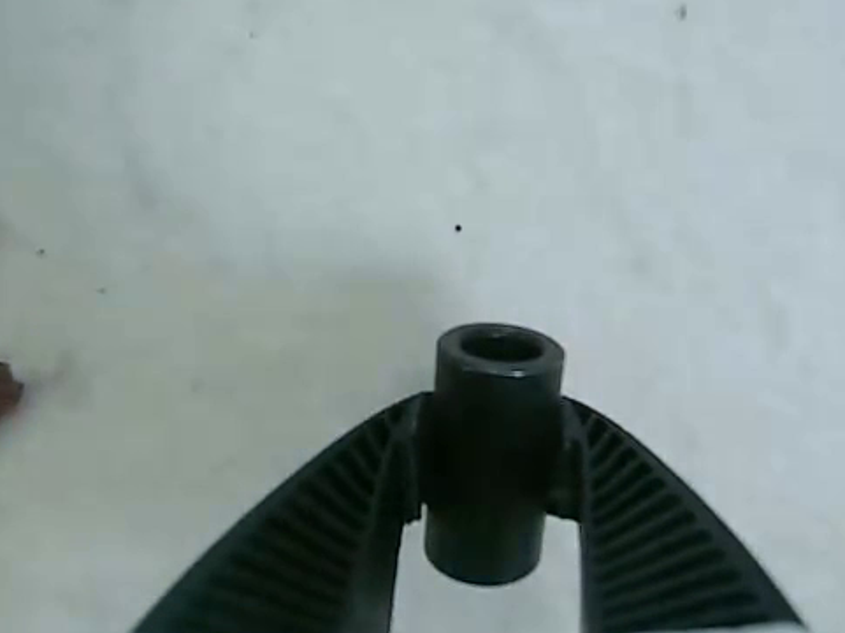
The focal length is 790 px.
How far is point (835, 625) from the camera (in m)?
0.158
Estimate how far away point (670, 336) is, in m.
0.144
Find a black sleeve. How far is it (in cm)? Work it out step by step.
Pixel: (494, 493)
Edges: (483, 583), (514, 325)
Apparent size = sqrt((514 - 483)^2 + (583 - 325)^2) = 260 px
Actual size: about 4.1 cm
Depth = focal length * actual size / apparent size = 790 * 4.1 / 260 = 12.5 cm
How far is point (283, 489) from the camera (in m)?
0.106
